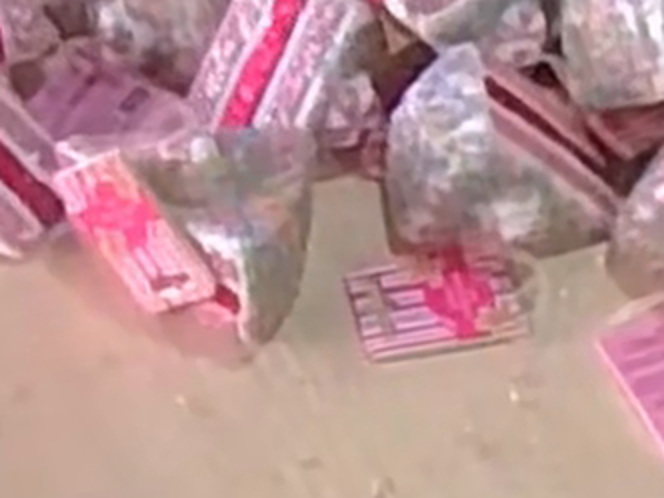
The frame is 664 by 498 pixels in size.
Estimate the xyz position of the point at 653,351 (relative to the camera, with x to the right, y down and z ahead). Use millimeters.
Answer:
(121, 38, 591)

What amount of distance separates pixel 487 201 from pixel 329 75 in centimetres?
8.3

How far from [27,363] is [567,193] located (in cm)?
21.4

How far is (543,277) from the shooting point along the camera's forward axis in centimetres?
61.2

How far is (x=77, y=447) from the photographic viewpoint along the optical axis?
1.851 ft

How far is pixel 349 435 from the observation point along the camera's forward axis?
56.8cm

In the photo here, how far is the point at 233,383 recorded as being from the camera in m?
0.587

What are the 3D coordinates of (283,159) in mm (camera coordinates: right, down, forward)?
(-17, -33, 589)

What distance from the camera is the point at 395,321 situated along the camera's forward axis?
1.978ft

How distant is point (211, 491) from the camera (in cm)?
55.2

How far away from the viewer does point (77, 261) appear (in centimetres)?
63.0

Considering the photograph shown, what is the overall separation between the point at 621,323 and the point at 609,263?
0.137ft

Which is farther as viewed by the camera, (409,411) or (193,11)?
(193,11)

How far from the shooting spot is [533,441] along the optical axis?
566 millimetres

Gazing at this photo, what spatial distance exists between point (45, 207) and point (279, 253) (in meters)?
0.112

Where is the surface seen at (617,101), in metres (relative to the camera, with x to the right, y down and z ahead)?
(0.115, -0.060, 0.642)

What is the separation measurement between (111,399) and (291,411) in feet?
0.210

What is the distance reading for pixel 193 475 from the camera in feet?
1.827
